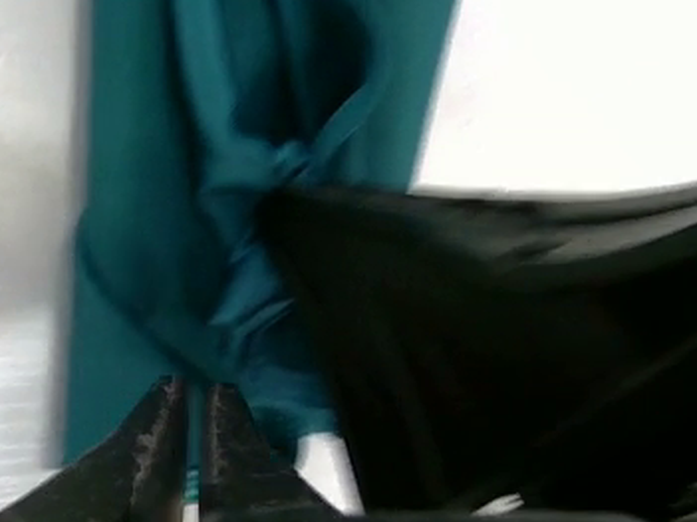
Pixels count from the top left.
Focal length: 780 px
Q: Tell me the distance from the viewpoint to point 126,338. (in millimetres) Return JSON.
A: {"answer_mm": 173}
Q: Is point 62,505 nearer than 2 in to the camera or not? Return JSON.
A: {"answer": false}
